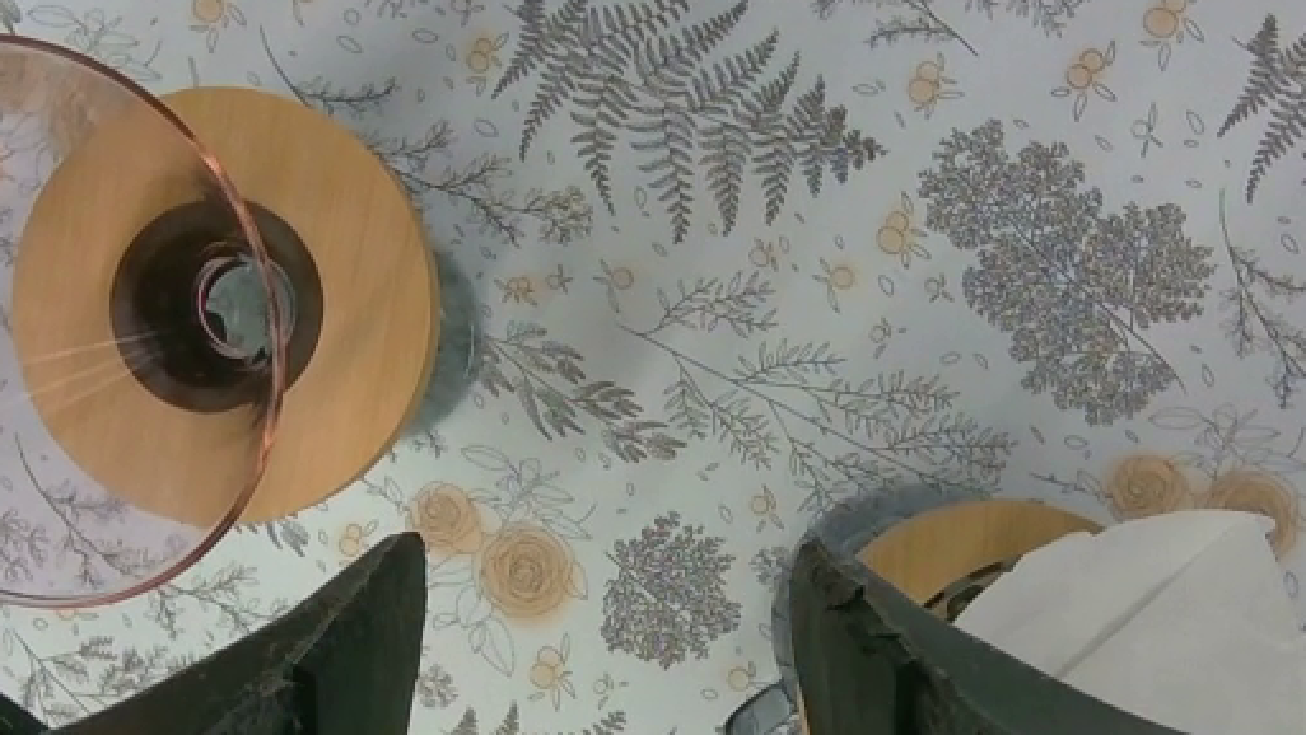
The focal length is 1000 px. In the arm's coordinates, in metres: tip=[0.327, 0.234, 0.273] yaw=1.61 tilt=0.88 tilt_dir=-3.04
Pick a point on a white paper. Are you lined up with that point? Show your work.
White paper: pixel (1164, 616)
Spot straight below the gripper: (656, 483)
Offset right in the picture ≈ 0.120 m
Offset up in the picture ≈ -0.024 m
Picture right, in the arm's axes = (cos(yaw), sin(yaw)) = (cos(1.61), sin(1.61)) = (-0.039, 0.999)
Picture up, in the arm's axes = (-sin(yaw), cos(yaw)) = (-0.999, -0.039)
Move = offset right · picture right + offset up · picture up = 0.120 · (-0.039, 0.999) + (-0.024) · (-0.999, -0.039) = (0.019, 0.121) m
New position = tip + move = (0.327, 0.234) + (0.019, 0.121) = (0.346, 0.355) m
Length of the move = √(0.019² + 0.121²) = 0.122 m
Lined up (within 0.02 m)? 0.122 ≥ 0.02, so no
